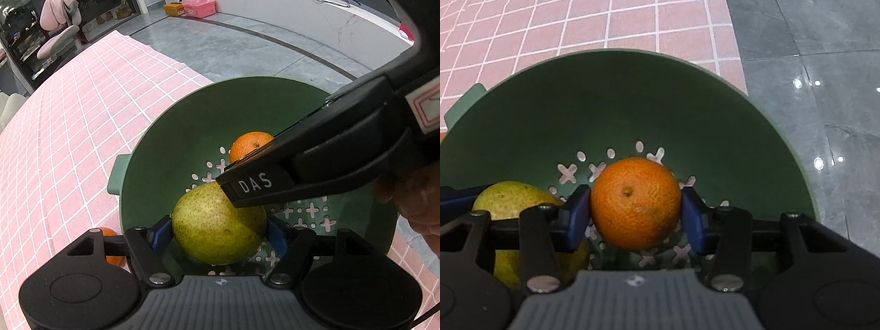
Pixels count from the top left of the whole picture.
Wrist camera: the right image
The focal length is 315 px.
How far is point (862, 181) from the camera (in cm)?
52.4
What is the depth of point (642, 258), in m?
0.181
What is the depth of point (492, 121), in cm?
16.8
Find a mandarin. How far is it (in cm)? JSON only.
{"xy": [635, 200], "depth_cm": 12.5}
